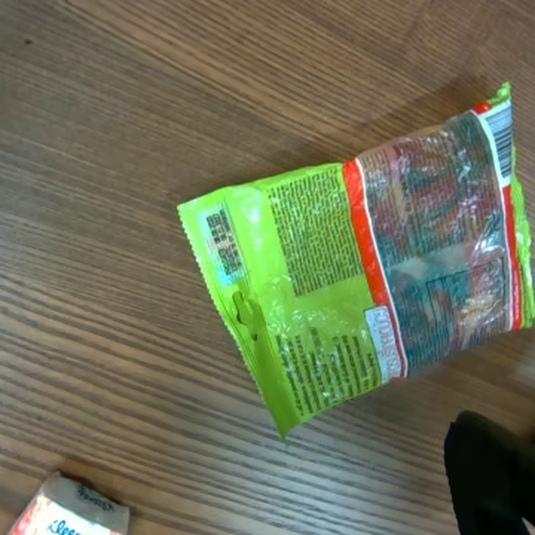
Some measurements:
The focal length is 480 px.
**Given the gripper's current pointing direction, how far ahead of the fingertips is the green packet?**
0.154 meters

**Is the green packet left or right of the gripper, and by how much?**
0.078 meters to the right

